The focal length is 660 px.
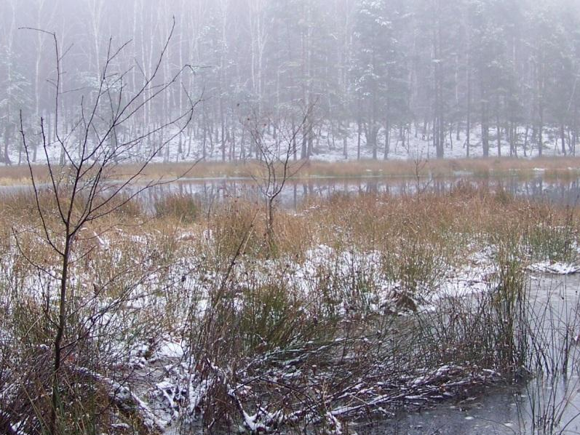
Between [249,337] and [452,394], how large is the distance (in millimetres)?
1442

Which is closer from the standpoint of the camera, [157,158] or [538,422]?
[538,422]

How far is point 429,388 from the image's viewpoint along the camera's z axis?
14.4ft

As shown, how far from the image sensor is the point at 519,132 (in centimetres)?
4983

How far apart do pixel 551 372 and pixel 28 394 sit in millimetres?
3654

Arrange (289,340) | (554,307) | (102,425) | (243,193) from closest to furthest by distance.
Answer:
(102,425), (289,340), (554,307), (243,193)

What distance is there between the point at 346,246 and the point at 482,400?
13.7 ft

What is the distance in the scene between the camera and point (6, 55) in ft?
130

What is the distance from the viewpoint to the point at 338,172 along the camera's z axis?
29.5m

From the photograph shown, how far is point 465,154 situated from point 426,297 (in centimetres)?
3887

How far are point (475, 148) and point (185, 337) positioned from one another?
4299cm

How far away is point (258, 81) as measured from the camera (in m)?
43.1

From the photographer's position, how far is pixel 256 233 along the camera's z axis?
324 inches

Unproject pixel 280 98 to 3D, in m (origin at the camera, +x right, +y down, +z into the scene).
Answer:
(-0.62, -7.47, 41.79)

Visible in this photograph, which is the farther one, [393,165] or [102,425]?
[393,165]

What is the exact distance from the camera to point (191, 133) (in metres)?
46.1

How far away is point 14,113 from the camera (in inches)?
1494

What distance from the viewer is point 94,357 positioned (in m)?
3.92

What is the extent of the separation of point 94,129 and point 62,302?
82cm

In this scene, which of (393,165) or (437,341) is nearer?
(437,341)

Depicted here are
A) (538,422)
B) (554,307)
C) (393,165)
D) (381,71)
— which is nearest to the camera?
(538,422)

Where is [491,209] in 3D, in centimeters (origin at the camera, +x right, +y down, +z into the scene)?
(355, -13, 1189)

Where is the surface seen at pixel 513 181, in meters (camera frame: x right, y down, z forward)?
(7.67, -1.23, 23.23)
